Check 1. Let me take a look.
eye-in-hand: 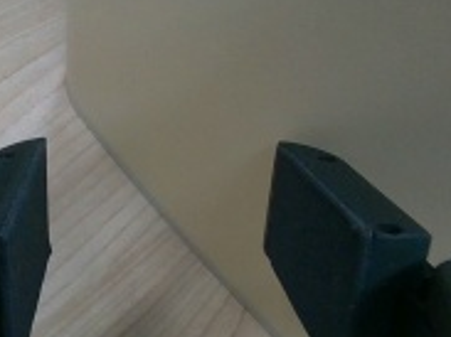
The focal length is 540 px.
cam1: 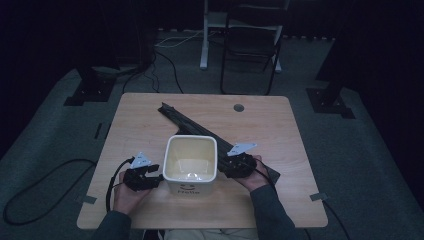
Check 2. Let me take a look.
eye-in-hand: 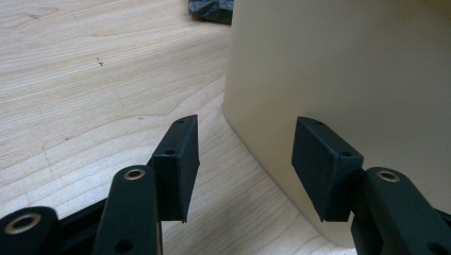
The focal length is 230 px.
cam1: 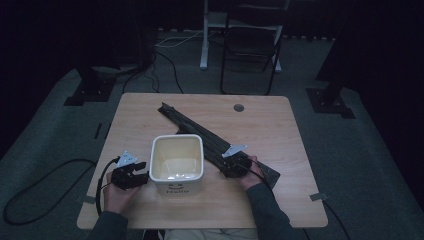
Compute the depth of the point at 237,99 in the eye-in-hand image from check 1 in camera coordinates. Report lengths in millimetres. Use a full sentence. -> The point at 237,99 in the eye-in-hand image from check 1 is at a depth of 112 mm.
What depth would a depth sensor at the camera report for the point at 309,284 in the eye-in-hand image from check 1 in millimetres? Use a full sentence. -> Measured from the camera, the point at 309,284 in the eye-in-hand image from check 1 is 92 mm away.
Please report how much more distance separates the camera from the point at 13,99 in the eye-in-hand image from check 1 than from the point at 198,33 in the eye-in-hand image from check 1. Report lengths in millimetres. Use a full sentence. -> The point at 13,99 in the eye-in-hand image from check 1 sits deeper in the scene than the point at 198,33 in the eye-in-hand image from check 1, by 59 mm.
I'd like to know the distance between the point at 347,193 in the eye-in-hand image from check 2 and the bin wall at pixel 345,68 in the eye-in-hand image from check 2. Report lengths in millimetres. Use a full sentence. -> The segment joining the point at 347,193 in the eye-in-hand image from check 2 and the bin wall at pixel 345,68 in the eye-in-hand image from check 2 has a length of 42 mm.
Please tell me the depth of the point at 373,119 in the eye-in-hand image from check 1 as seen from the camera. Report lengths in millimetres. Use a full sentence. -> The estimated depth of the point at 373,119 in the eye-in-hand image from check 1 from the camera is 95 mm.
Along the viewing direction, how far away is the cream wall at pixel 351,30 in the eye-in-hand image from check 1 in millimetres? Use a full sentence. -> The cream wall at pixel 351,30 in the eye-in-hand image from check 1 sits 90 mm from the camera.
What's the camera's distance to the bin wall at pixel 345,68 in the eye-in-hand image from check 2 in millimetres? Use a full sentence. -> The estimated depth of the bin wall at pixel 345,68 in the eye-in-hand image from check 2 from the camera is 80 mm.
